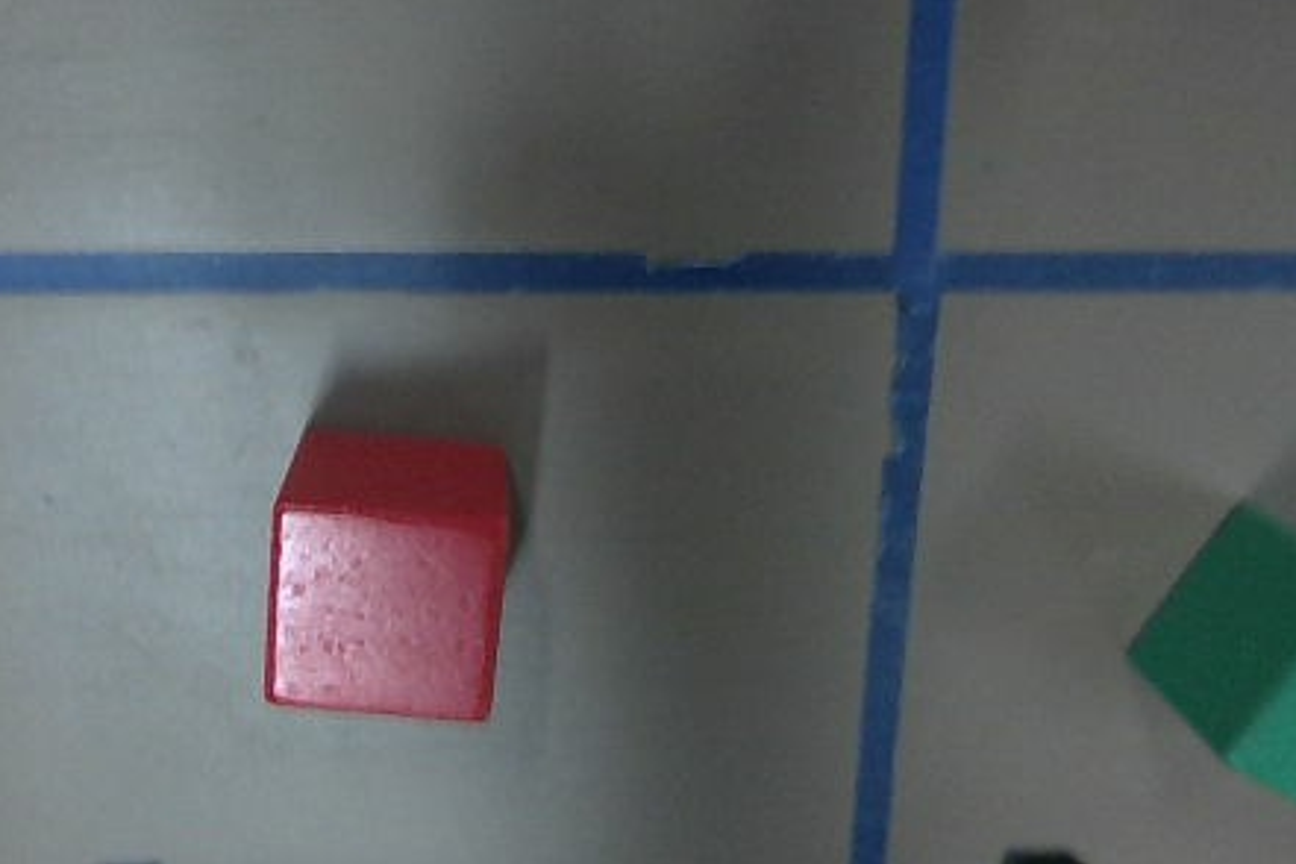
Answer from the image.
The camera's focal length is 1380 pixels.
Which direction, left or right, is a sideways-moving arm going if it passes over the green block seen at (1271, 645) before the red block seen at (389, 556)? Answer: left
Dragging a cursor across the photo from the right edge to the left edge, which would it pass first, the red block seen at (389, 556) or the green block seen at (1271, 645)? Answer: the green block
